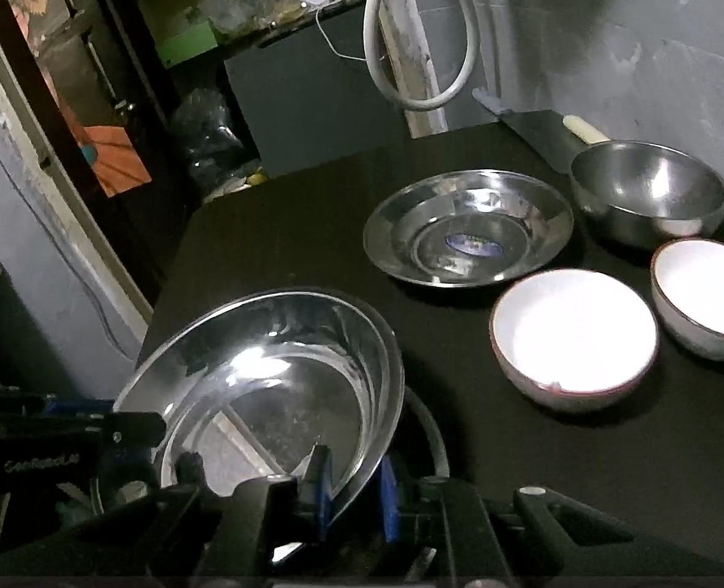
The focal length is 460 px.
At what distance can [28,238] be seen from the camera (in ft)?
2.527

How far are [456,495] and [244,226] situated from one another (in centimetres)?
43.4

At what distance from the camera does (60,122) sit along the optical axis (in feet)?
2.508

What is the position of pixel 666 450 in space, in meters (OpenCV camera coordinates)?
(0.152, 0.072, 0.177)

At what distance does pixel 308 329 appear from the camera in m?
0.227

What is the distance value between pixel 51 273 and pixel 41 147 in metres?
0.283

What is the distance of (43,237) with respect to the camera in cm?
77.7

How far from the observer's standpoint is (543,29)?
1.478 ft

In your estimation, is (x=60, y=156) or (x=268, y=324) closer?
(x=268, y=324)

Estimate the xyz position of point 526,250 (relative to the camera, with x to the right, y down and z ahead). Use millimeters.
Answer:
(118, -33, 311)

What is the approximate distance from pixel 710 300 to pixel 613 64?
0.266 metres

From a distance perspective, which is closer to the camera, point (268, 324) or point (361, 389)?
point (361, 389)

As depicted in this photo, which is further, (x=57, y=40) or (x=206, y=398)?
(x=57, y=40)

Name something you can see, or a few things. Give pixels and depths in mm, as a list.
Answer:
- pale handle (584, 130): 423 mm
- steel bowl (649, 195): 295 mm
- smaller steel plate (468, 229): 356 mm
- white hose (373, 35): 556 mm

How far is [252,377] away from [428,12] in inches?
26.82

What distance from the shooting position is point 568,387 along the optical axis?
18.9 centimetres

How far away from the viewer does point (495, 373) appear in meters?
0.246

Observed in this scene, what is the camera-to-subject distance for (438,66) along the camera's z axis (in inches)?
27.73
